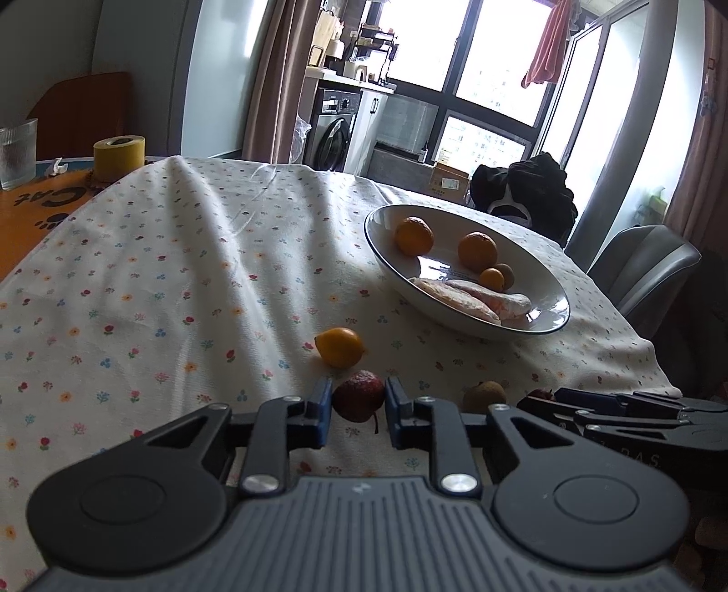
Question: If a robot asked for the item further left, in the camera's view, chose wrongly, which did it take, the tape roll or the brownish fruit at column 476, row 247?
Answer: The brownish fruit.

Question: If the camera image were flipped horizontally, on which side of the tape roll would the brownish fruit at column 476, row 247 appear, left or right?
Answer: Left.

